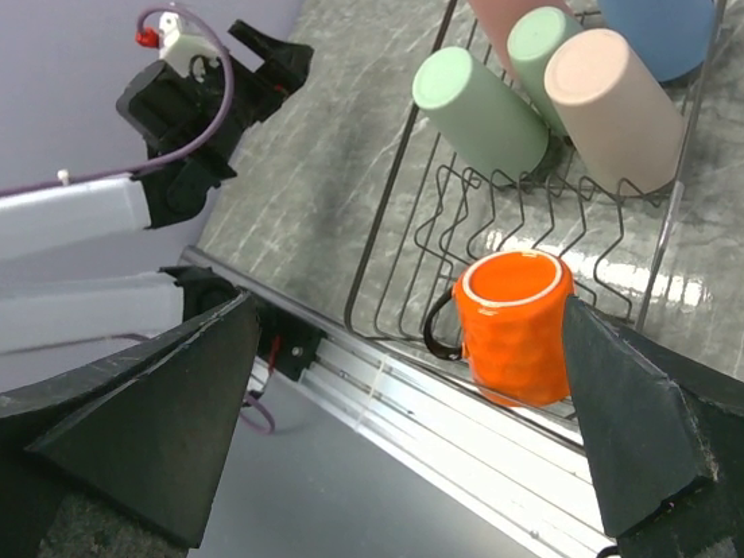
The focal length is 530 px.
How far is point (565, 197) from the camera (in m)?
0.52
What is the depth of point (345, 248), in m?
0.67
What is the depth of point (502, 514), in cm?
45.3
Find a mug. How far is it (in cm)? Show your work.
Location: (510, 295)
Endpoints: (495, 402), (500, 252)
Apparent size = √((500 - 495)² + (402 - 252)²) = 150 px
True size ≈ 10.9 cm
Distance from the camera = focal length × true size / apparent size = 530 × 10.9 / 150 = 38.5 cm
